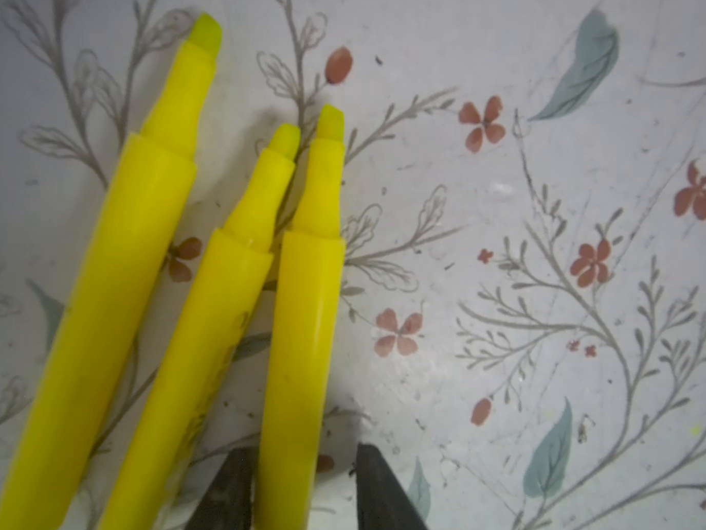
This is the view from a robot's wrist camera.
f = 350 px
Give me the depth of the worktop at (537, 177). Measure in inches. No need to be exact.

4 in

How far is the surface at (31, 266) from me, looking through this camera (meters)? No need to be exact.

0.07 m

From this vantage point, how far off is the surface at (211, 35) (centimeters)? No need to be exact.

7 cm

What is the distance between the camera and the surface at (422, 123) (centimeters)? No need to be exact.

8 cm

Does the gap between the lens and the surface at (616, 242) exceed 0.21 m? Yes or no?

no

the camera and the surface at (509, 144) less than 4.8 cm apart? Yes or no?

no

